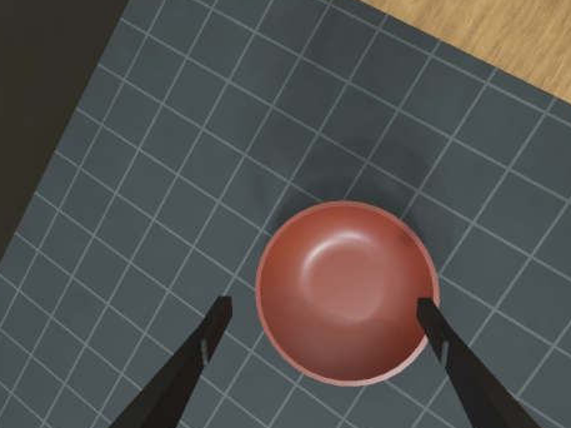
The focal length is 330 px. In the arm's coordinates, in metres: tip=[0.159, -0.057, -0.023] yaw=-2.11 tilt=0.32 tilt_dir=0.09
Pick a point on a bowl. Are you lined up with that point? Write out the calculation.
Bowl: pixel (345, 293)
Spot straight below the gripper: (344, 280)
Offset right in the picture ~ 0.000 m
Offset up in the picture ~ -0.008 m
Picture right, in the arm's axes = (cos(yaw), sin(yaw)) = (cos(-2.11), sin(-2.11)) = (-0.513, -0.858)
Picture up, in the arm's axes = (-sin(yaw), cos(yaw)) = (0.858, -0.513)
Move = offset right * picture right + offset up * picture up = 0.000 * (-0.513, -0.858) + (-0.008) * (0.858, -0.513) = (-0.007, 0.004) m
Goal = tip + move = (0.159, -0.057) + (-0.007, 0.004) = (0.152, -0.053) m
Distance to move = sqrt((-0.007)**2 + 0.004**2) = 0.008 m
Lined up (within 0.02 m)? 0.008 < 0.02, so yes
